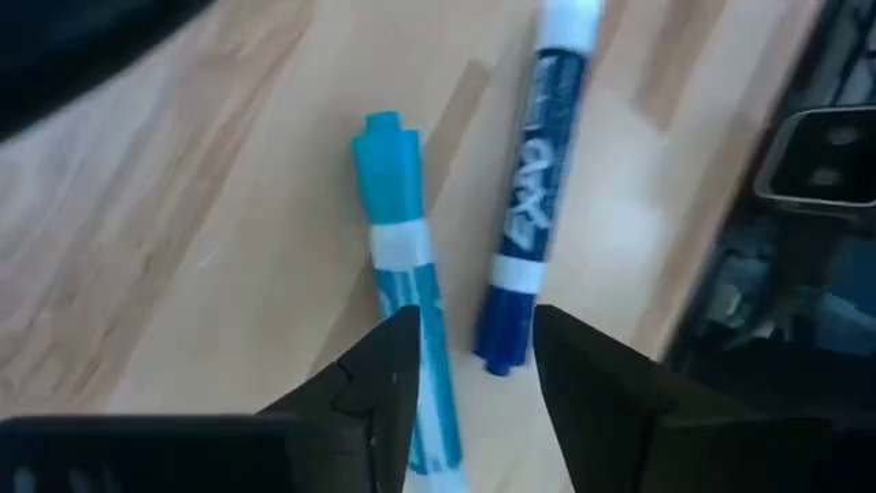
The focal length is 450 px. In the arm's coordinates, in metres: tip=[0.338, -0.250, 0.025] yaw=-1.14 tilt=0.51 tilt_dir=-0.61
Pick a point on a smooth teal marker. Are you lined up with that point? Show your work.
Smooth teal marker: at (433, 359)
Where the gripper would land: (444, 310)
Error right in the picture ≈ -0.005 m
Error up in the picture ≈ -0.013 m
Picture right, in the arm's axes = (cos(yaw), sin(yaw)) = (cos(-1.14), sin(-1.14)) = (0.418, -0.909)
Picture up, in the arm's axes = (-sin(yaw), cos(yaw)) = (0.909, 0.418)
Move = error right * picture right + error up * picture up = -0.005 * (0.418, -0.909) + (-0.013) * (0.909, 0.418) = (-0.014, -0.001) m
New position = tip + move = (0.338, -0.250) + (-0.014, -0.001) = (0.324, -0.251) m
Distance to move = sqrt((-0.014)^2 + (-0.001)^2) = 0.014 m
Lined up (within 0.02 m)? 0.014 < 0.02, so yes
